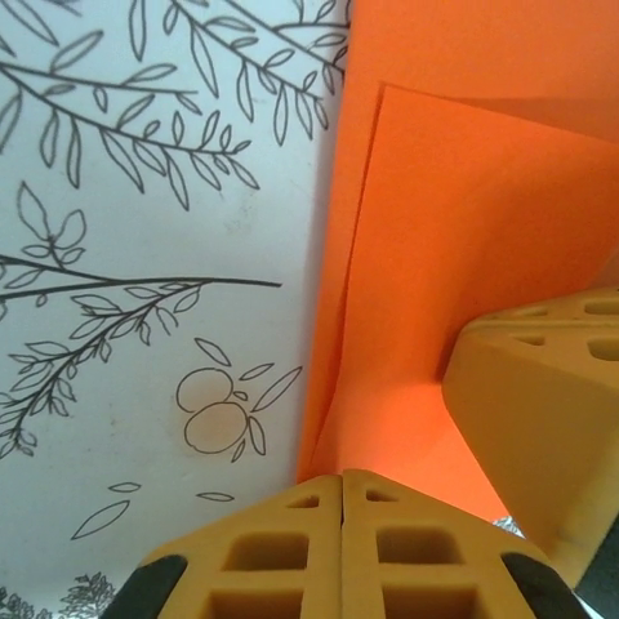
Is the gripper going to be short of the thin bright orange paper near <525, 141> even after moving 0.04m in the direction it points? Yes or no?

No

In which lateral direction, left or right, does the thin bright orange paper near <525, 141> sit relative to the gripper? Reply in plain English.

To line up with the thin bright orange paper near <525, 141>, the gripper must shift right.

